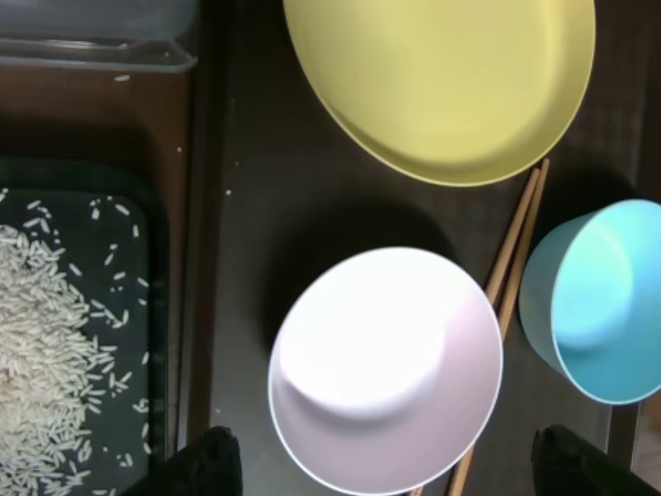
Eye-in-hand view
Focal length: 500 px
the yellow plate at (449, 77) forward offset from the fingertips along the gripper's pointing direction	23cm
the black tray at (61, 182) forward offset from the fingertips along the gripper's pointing direction	14cm
hand lateral shift for the black tray at (61, 182)	Left 14cm
gripper-frame vertical shift to the yellow plate	Up 5cm
the yellow plate sideways distance from gripper	Right 4cm
